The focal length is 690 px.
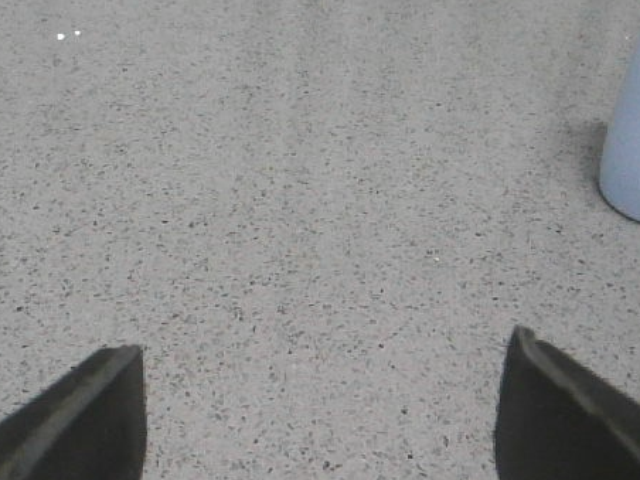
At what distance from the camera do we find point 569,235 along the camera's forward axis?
0.373m

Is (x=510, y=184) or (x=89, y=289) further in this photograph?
(x=510, y=184)

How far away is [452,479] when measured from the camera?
0.887 ft

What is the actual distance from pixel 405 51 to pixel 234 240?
222 mm

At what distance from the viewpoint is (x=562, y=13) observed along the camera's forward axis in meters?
0.553

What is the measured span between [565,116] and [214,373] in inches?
11.46

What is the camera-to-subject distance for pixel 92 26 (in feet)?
1.572

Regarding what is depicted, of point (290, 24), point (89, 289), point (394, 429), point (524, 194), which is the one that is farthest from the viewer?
point (290, 24)

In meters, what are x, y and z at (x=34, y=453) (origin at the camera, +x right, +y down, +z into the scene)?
(-0.032, 0.024, 0.078)

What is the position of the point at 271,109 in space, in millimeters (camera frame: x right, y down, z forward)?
(-30, -81, 429)

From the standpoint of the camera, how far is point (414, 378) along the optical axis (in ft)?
0.985

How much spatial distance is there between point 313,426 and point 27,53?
0.318m

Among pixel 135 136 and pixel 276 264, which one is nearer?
pixel 276 264

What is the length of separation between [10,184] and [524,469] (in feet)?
1.077

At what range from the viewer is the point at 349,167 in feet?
1.301

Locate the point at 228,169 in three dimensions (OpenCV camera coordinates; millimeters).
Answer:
(-51, -40, 386)

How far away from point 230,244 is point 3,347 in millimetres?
111

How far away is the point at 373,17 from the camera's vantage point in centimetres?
52.3

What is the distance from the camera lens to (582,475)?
88mm

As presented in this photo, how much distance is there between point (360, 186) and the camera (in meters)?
0.385

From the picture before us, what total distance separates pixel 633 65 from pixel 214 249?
22.8 centimetres

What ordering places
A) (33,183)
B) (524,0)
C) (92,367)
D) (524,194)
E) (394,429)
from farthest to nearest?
(524,0) → (524,194) → (33,183) → (394,429) → (92,367)

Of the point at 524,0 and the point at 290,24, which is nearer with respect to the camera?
the point at 290,24
